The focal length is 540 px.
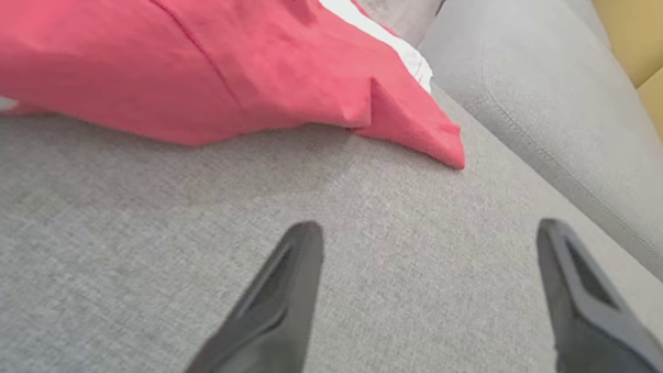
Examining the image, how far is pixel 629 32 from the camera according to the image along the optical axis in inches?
72.04

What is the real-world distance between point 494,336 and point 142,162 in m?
0.172

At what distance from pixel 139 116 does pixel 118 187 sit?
26mm

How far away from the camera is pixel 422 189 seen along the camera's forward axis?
29.7cm

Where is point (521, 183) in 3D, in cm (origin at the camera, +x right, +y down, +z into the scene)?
(14.8, -0.2, 40.1)

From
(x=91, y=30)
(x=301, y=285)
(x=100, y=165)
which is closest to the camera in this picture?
(x=301, y=285)

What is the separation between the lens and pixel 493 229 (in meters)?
0.311

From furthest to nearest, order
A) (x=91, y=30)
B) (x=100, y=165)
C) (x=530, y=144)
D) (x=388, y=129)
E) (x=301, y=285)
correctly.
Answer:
(x=530, y=144), (x=388, y=129), (x=100, y=165), (x=91, y=30), (x=301, y=285)

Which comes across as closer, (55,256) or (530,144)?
(55,256)

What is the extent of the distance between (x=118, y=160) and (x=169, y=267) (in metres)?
0.044

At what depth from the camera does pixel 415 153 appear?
0.317m

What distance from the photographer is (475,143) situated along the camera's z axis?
15.61 inches

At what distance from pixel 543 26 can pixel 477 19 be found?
0.520ft

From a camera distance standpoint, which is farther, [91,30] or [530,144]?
[530,144]

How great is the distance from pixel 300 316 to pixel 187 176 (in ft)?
0.443

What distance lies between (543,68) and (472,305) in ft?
2.025

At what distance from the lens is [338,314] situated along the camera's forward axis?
0.209 metres

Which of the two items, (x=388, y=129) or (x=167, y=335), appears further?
(x=388, y=129)

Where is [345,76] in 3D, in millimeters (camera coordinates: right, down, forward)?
(7, -49, 246)

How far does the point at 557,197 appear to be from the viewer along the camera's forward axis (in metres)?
0.439

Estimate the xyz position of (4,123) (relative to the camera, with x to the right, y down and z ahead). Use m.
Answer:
(-0.102, -0.020, 0.188)

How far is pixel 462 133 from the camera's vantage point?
391mm

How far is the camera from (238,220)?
21.2 cm
